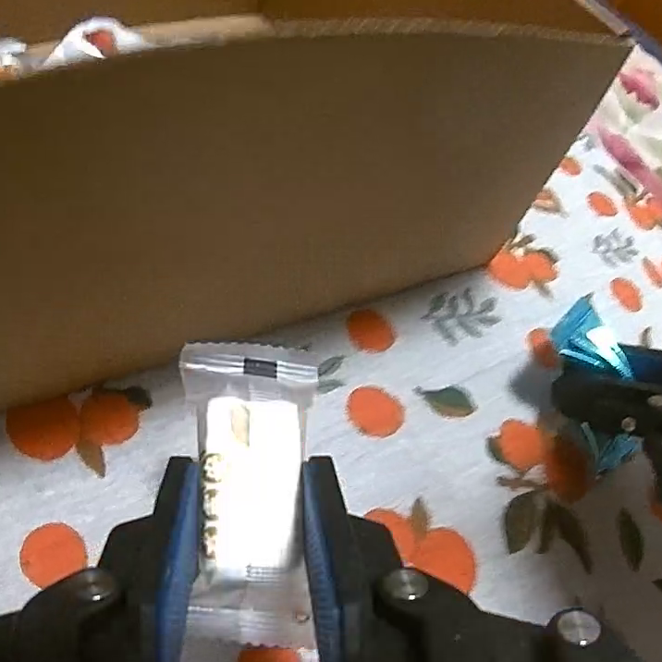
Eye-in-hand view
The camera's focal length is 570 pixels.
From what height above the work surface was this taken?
17.0 centimeters
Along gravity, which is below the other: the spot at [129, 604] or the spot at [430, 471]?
the spot at [430, 471]
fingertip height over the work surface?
4.3 centimeters
